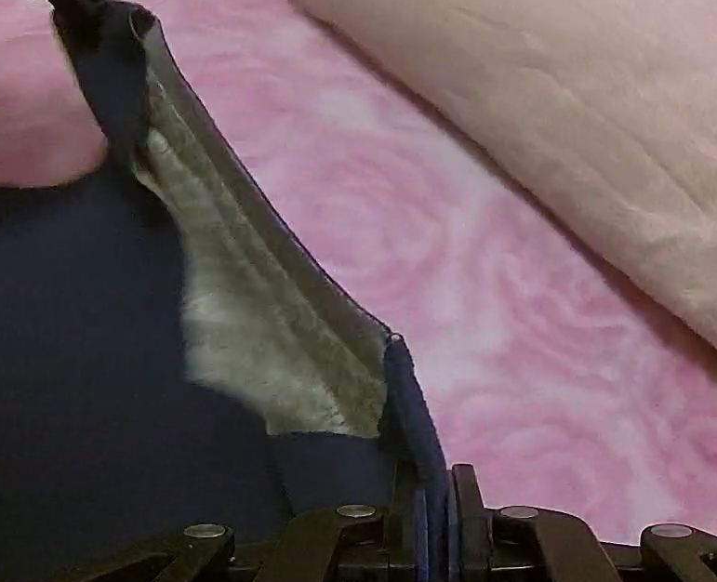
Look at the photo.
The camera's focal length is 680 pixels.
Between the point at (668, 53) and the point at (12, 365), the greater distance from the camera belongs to the point at (668, 53).
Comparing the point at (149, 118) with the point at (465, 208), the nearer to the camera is the point at (149, 118).
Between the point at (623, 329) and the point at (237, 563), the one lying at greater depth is the point at (623, 329).
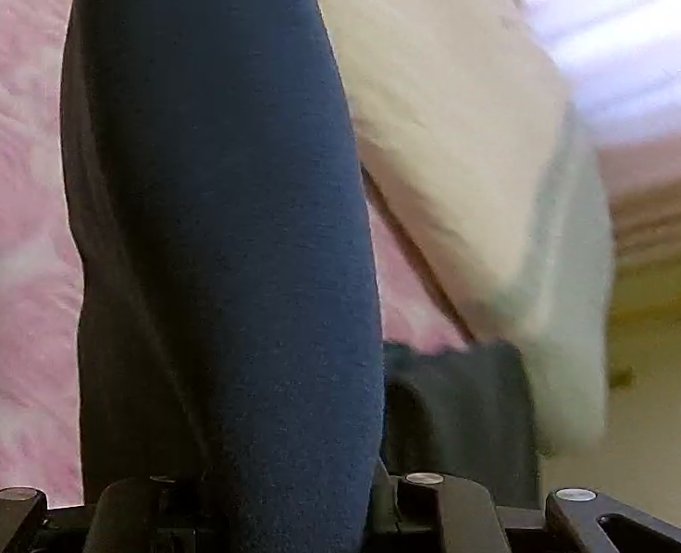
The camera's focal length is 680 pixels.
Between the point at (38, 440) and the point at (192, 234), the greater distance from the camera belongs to the point at (38, 440).
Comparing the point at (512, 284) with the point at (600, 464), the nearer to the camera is the point at (512, 284).
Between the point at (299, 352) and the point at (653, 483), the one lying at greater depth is the point at (653, 483).
